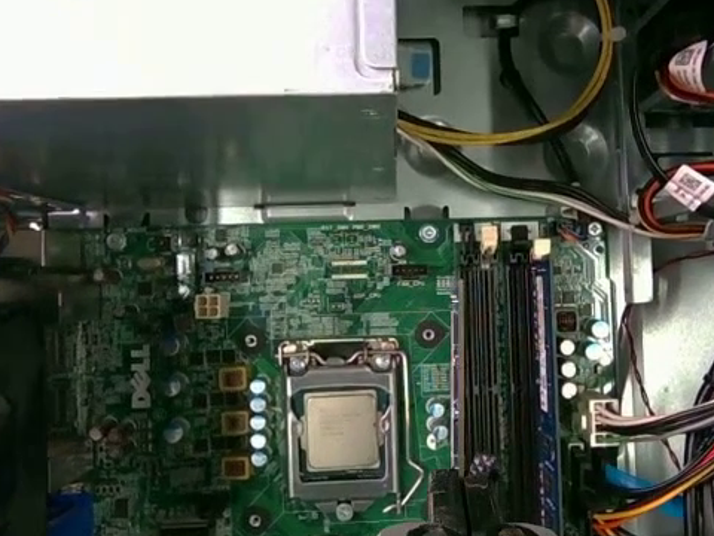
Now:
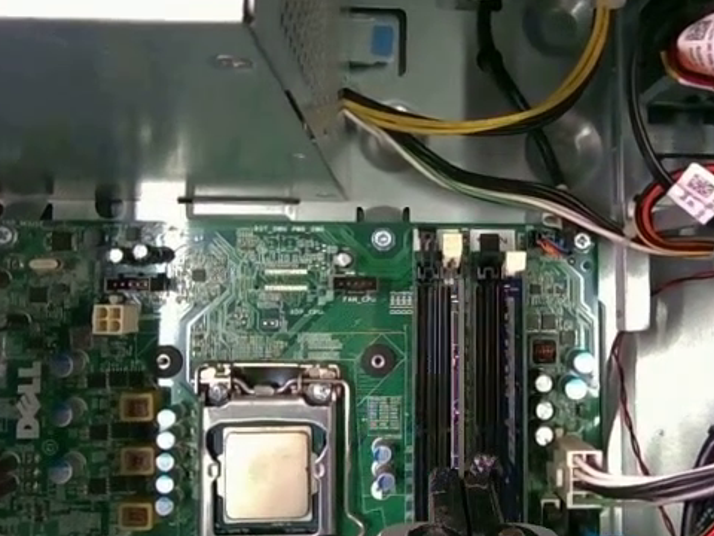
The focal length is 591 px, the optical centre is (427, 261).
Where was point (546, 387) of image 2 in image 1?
[569, 351]
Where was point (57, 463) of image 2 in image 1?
[169, 426]
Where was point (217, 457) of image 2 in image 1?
[300, 418]
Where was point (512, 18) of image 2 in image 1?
[528, 42]
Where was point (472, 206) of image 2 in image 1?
[500, 202]
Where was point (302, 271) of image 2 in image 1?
[363, 262]
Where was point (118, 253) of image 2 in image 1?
[214, 252]
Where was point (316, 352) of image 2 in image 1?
[376, 328]
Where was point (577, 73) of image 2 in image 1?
[588, 92]
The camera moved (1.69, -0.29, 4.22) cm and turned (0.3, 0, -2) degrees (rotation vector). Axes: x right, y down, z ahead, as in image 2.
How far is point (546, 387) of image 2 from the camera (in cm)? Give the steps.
Match in image 1: (569, 351)
Lens distortion: small
With the camera's turn undone = (569, 351) rotated by (-0.3, 0, 2) degrees = (566, 359)
Disparity in y = 359 - 387 = -28 px
Pixels from centre = 359 - 261 = 98 px
Depth = (focal length * move down - pixels from centre * move ahead) / disparity = (591 * (-0.29) - 98 * 4.22) / (-28) = (-171.39 - 413.56) / (-28) = -584.95 / (-28) = 20.9 cm
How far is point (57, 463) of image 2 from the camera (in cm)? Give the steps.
Match in image 1: (169, 426)
Lens distortion: small
With the camera's turn undone = (169, 426) rotated by (-0.3, 0, 2) degrees = (163, 420)
Disparity in x = 163 - 57 = 106 px
Pixels from centre = 163 - 427 = -264 px
Depth = (focal length * move right - pixels from centre * move ahead) / disparity = (591 * 1.69 - (-264) * 4.22) / 106 = (998.79 - (-1114.08)) / 106 = 2112.87 / 106 = 19.9 cm
